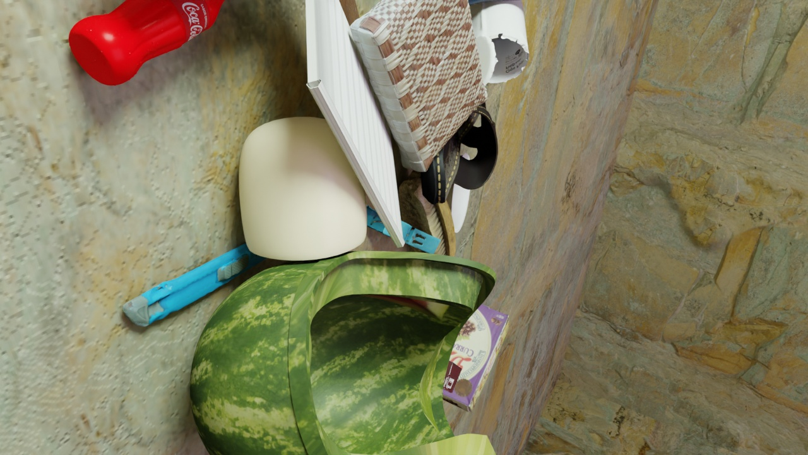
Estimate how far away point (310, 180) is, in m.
0.419
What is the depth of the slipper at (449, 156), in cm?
71.3
